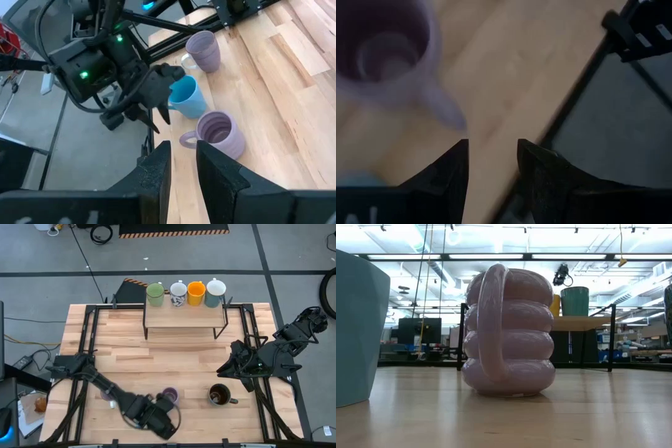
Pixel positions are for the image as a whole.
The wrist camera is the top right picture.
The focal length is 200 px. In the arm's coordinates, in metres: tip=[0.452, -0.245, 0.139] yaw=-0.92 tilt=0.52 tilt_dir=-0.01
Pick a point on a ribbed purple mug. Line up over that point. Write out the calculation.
Ribbed purple mug: pixel (370, 53)
Going straight down, the gripper lands at: (447, 136)
Offset right in the picture ≈ -0.083 m
Offset up in the picture ≈ 0.086 m
Picture right, in the arm's axes = (cos(yaw), sin(yaw)) = (cos(-0.92), sin(-0.92)) = (0.606, -0.796)
Picture up, in the arm's axes = (-sin(yaw), cos(yaw)) = (0.796, 0.606)
Move = offset right · picture right + offset up · picture up = -0.083 · (0.606, -0.796) + 0.086 · (0.796, 0.606) = (0.018, 0.118) m
Target = tip + move = (0.452, -0.245) + (0.018, 0.118) = (0.470, -0.127) m
Length of the move = √(0.018² + 0.118²) = 0.119 m
Lined up before moving (within 0.02 m)? 0.119 ≥ 0.02, so no
